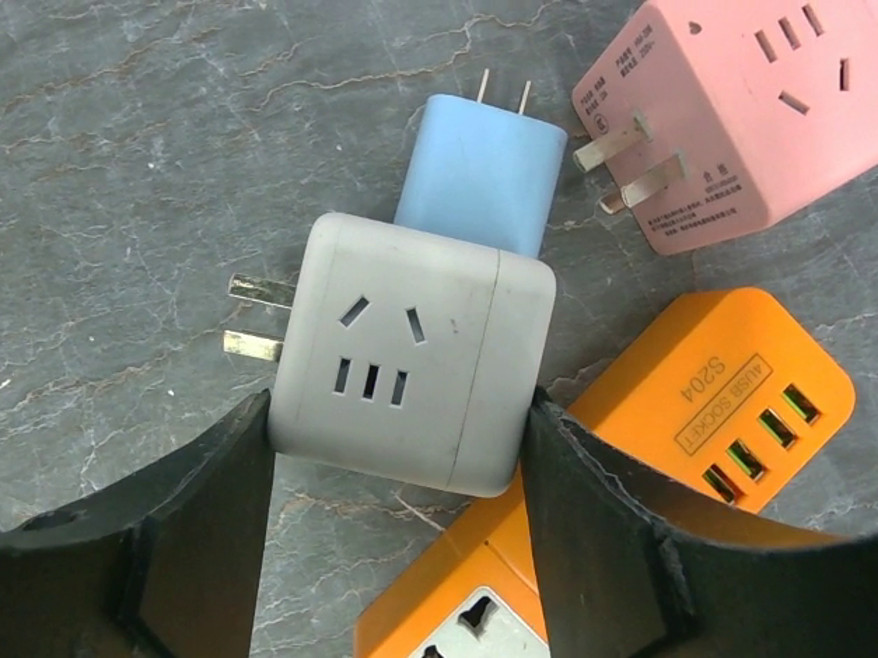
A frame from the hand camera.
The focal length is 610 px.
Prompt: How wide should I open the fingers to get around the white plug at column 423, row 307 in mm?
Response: 56

